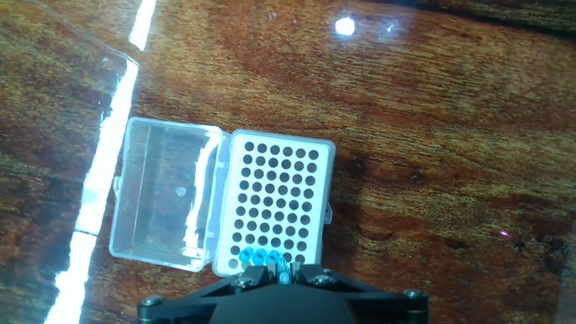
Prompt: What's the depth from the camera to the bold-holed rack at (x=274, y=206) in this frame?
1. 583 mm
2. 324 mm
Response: 2. 324 mm

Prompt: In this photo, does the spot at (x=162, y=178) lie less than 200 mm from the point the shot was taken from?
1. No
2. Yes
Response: 1. No

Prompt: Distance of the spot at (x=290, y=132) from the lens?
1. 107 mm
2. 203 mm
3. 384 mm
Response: 3. 384 mm

